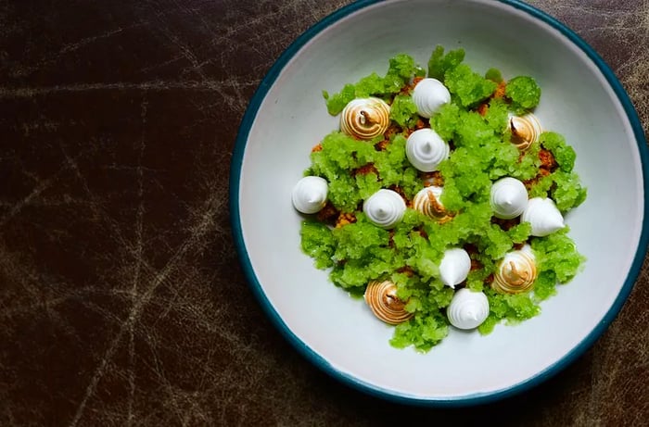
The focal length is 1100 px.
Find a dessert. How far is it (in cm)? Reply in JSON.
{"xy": [444, 199], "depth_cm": 55.2}
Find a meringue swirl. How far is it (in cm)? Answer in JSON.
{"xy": [365, 118], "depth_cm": 56.4}
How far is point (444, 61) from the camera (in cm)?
57.9
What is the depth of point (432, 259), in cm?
54.9
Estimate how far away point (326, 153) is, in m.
0.571
